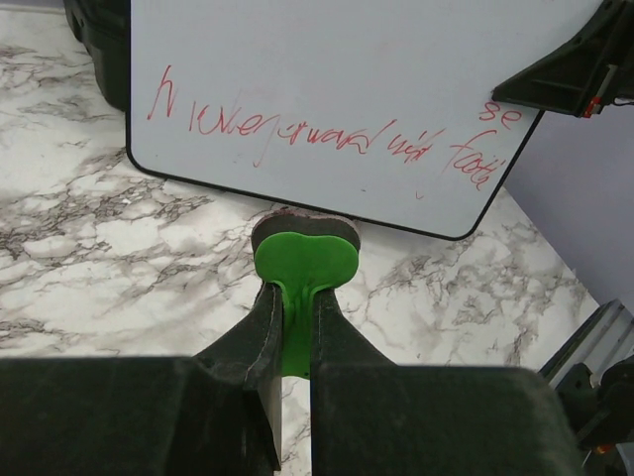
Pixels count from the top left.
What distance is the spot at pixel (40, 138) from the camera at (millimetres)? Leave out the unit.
402
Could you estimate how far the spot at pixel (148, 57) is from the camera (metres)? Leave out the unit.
0.360
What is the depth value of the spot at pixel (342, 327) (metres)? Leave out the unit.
0.101
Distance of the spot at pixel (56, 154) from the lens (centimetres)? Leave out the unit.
40.0
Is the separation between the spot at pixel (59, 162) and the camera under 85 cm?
Yes.
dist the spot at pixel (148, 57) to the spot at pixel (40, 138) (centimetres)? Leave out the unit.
15.3
